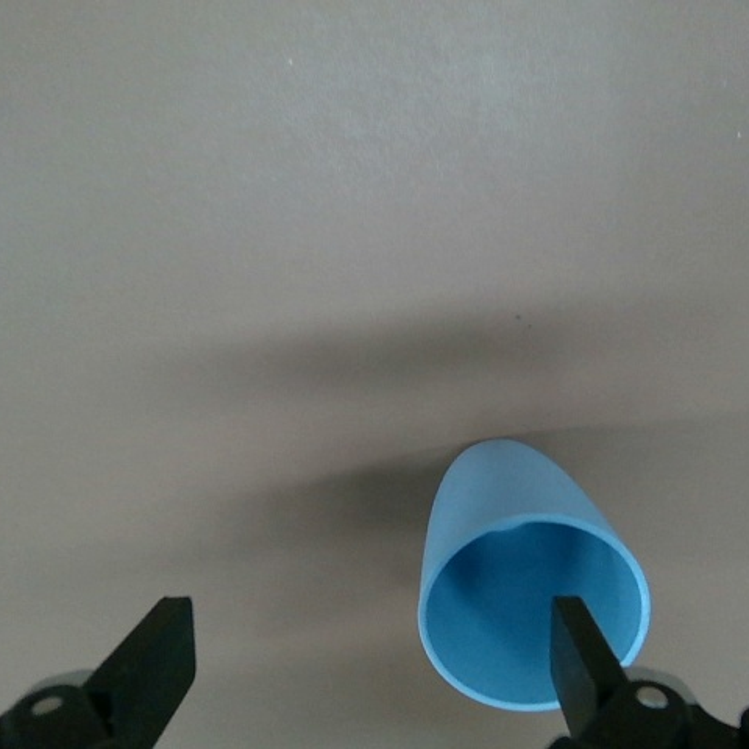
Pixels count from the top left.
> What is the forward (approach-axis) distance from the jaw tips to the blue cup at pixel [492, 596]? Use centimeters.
9.2 cm
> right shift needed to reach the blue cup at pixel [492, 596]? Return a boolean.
true
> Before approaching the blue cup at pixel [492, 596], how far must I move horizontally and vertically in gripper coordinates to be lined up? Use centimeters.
right by 4.5 cm; down by 3.9 cm
